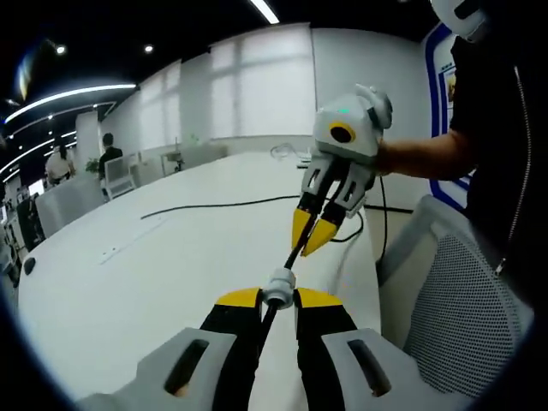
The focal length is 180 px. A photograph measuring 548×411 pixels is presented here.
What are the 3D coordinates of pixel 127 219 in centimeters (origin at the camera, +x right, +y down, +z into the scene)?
(-54.2, 4.2, 48.8)

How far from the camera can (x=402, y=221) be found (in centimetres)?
191.7

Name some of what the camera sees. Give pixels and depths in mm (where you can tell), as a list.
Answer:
- gland (277, 285): 119 mm
- cable (294, 254)

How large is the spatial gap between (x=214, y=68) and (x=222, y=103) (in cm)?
68.2

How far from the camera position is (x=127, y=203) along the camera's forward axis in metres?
0.65

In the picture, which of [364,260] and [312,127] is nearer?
[364,260]

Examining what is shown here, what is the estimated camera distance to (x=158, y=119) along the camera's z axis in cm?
280.9

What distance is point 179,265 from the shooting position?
1.023 feet

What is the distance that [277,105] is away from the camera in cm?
214.7

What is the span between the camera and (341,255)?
13.33 inches

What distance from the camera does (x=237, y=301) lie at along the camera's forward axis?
0.09 metres

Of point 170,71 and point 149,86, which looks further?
point 149,86

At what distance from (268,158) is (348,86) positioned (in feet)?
4.75

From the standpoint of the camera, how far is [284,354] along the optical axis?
165 mm

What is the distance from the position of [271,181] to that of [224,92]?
7.475 feet

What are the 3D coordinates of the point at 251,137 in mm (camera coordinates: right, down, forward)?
(-370, -1006, 2431)

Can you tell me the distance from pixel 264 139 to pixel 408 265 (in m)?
2.42

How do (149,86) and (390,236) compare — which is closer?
(390,236)
